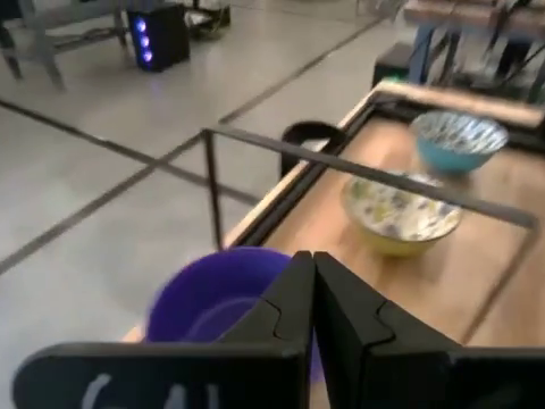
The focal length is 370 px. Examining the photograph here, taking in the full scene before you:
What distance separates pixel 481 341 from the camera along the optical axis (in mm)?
315

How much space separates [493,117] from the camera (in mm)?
634

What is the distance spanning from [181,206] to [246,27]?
134.41 inches

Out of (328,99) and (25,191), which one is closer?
(25,191)

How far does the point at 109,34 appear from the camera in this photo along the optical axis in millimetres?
3436

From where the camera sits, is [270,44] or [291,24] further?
[291,24]

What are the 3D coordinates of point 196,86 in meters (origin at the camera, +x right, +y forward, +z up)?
(-0.628, 3.094, 0.979)

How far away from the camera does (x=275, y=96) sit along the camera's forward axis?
2.920 m

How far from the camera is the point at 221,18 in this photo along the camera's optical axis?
4.361 m

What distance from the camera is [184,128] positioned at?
2502 mm

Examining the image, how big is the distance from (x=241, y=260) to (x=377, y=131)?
17.27 inches

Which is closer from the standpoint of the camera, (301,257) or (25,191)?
(301,257)

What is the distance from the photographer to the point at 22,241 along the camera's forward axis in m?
1.641

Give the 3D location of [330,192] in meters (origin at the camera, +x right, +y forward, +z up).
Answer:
(0.078, 0.487, 0.016)

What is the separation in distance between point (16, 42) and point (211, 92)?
1.901 m

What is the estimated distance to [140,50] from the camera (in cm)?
332.3

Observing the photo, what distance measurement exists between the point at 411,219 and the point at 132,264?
1.361 meters

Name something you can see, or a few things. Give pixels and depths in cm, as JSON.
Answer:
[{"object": "purple bowl", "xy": [216, 305], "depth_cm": 27.5}]
